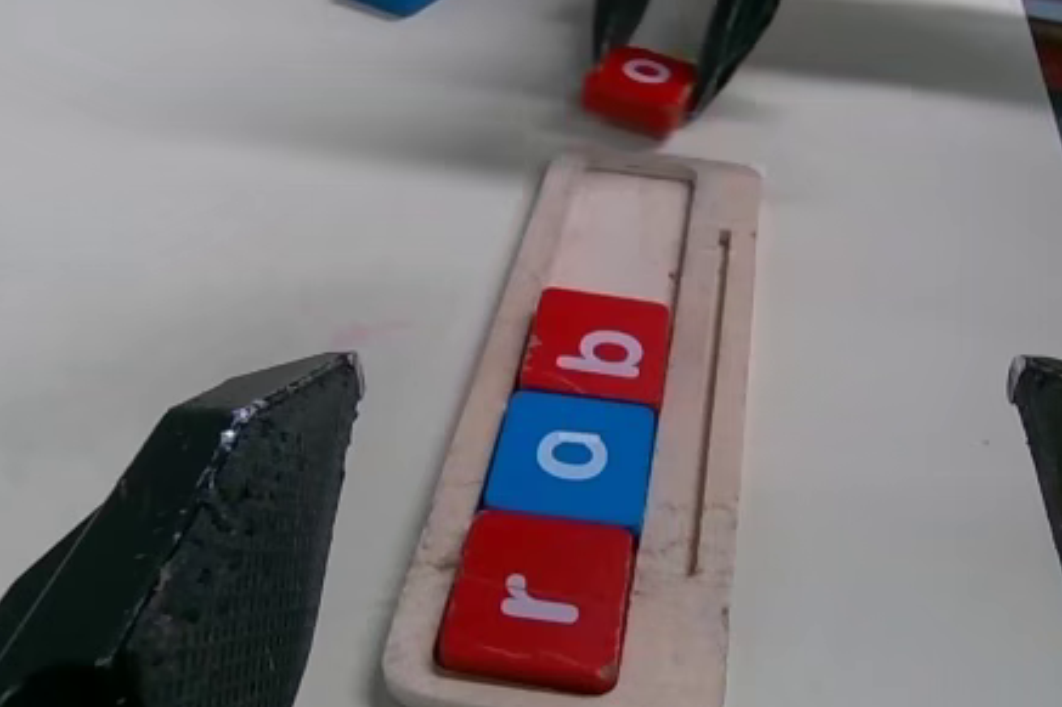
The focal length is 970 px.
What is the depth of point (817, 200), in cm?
27.9
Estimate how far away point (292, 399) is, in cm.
8.5
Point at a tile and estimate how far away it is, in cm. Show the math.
Position in the image: (538, 601)
Opposite edges: (454, 586), (624, 615)
Size in pixels = √((624 − 454)² + (615 − 586)²) = 172 px
Physical size ≈ 3.1 cm
Distance from the camera = focal length × physical size ÷ size in pixels = 970 × 3.1 ÷ 172 = 17.5 cm
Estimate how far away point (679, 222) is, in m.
0.263
